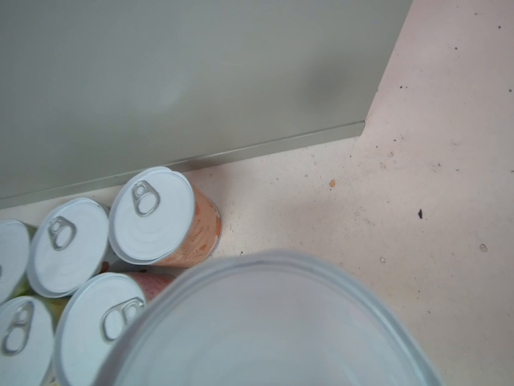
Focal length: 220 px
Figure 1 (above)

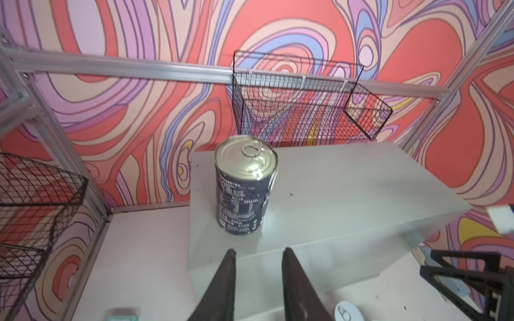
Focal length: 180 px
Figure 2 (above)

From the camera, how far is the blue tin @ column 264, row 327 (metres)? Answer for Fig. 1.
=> 0.078
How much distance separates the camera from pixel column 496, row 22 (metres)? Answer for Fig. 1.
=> 0.236
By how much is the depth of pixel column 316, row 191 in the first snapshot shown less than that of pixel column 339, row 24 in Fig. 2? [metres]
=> 0.258
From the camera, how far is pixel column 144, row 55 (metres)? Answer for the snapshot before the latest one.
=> 0.128
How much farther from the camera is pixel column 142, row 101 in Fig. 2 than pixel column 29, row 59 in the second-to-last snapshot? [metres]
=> 0.350
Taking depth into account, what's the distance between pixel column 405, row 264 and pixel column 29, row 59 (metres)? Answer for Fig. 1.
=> 0.289
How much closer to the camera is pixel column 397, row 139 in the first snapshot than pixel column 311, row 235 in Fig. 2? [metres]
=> 0.048
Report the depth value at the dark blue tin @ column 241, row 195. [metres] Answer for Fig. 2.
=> 0.197
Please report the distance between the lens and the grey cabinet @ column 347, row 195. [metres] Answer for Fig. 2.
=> 0.335
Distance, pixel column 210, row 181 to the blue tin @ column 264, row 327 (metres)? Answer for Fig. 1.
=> 0.183
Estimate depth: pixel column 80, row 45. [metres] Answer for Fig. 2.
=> 0.377
